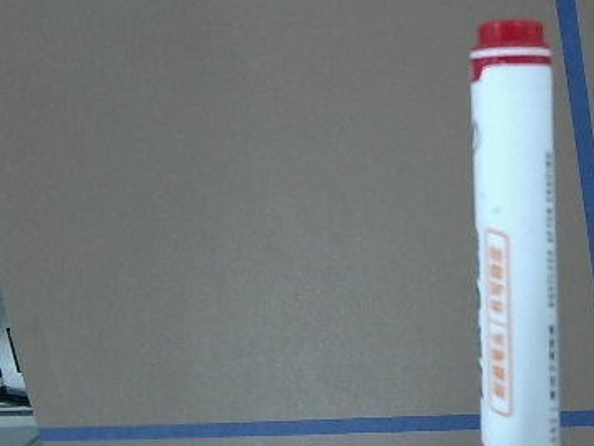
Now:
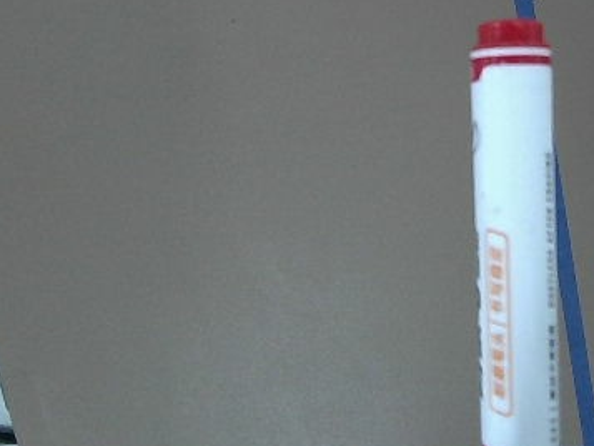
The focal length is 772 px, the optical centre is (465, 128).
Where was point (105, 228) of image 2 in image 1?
[118, 180]
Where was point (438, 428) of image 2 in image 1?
[460, 388]
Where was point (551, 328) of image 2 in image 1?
moved
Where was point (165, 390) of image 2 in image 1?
[180, 346]
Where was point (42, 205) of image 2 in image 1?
[53, 156]
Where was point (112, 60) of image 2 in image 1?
[125, 5]
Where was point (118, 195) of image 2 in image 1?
[132, 146]
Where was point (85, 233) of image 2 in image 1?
[98, 185]
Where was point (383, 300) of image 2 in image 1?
[405, 256]
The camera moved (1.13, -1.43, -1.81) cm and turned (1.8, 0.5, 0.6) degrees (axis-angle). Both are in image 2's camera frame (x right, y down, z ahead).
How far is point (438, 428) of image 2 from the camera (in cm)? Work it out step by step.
Match in image 1: (460, 388)
Lens distortion: small
Corrected for the turn = (460, 388) rotated by (-1.8, -0.5, -0.6) degrees = (456, 415)
Parallax in x = 456 - 438 = 18 px
Pixels from centre = 456 - 465 = -9 px
Depth = (focal length * move right - pixels from centre * move ahead) / parallax = (772 * 1.13 - (-9) * (-1.81)) / 18 = (872.36 - 16.29) / 18 = 856.07 / 18 = 47.6 cm
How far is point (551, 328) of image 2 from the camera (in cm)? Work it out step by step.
Match in image 1: it moved, so can't triangulate
Depth by eye: about 13.3 cm
